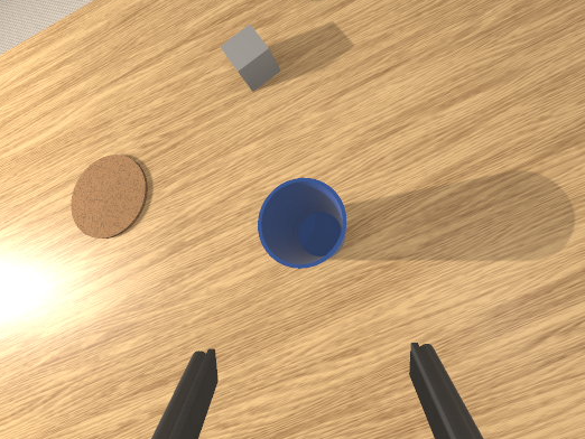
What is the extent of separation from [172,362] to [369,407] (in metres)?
0.191

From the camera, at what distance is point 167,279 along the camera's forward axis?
36.4cm

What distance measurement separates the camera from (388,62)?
0.337 meters

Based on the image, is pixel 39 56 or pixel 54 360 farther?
pixel 39 56

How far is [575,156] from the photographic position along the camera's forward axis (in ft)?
0.901

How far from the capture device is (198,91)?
39.6cm

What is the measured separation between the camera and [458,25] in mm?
322

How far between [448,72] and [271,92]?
184 mm

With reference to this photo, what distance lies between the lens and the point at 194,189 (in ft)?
1.227

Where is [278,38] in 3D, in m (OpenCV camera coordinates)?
(-0.016, -0.207, 0.379)

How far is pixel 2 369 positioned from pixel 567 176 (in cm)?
59.7

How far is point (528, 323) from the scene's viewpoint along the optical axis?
26.6 centimetres

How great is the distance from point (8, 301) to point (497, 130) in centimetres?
55.2

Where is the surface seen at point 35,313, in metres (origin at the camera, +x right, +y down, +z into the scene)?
(-0.283, 0.102, 0.403)

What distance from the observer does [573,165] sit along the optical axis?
0.274m
